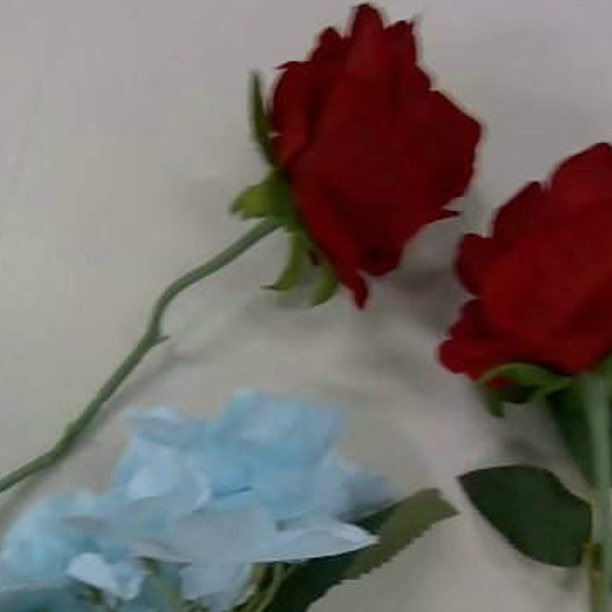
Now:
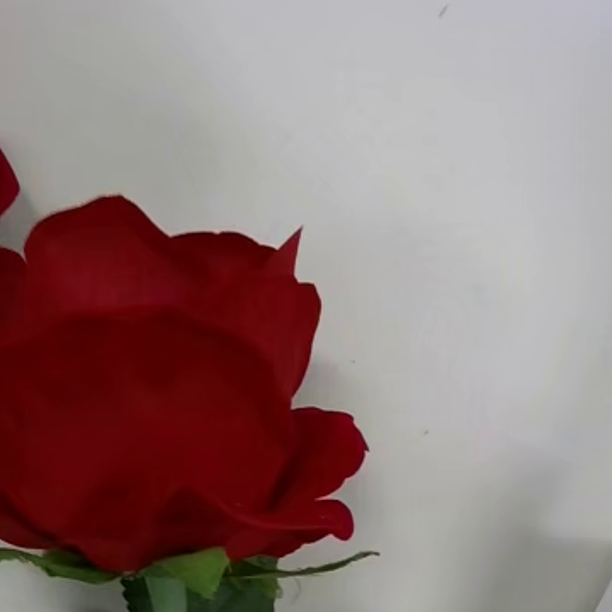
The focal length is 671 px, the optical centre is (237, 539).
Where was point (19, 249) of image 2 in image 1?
[461, 211]
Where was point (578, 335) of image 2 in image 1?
out of view
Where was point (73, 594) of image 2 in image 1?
[502, 428]
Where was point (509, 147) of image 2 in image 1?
out of view
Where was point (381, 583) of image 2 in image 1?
out of view
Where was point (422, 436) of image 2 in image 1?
out of view
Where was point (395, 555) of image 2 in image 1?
out of view
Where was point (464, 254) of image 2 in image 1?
out of view
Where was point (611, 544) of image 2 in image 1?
out of view
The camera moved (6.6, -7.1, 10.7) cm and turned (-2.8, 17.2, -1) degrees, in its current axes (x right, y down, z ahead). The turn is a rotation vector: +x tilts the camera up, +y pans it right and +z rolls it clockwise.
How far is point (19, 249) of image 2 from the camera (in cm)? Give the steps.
Match in image 1: (461, 211)
Lens distortion: small
With the camera's turn undone = (461, 211) rotated by (2.8, -17.2, 1) degrees = (260, 190)
Parallax in x = 260 - 19 = 241 px
Pixels from centre = 260 - 237 = 23 px
Depth = (focal length * move right - pixels from centre * move ahead) / parallax = (671 * 6.6 - 23 * 10.7) / 241 = (4428.6 - 246.1) / 241 = 4182.5 / 241 = 17.4 cm
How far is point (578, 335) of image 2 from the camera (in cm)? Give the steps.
Match in image 1: out of view, so can't triangulate
Estimated depth ≈ 17.5 cm
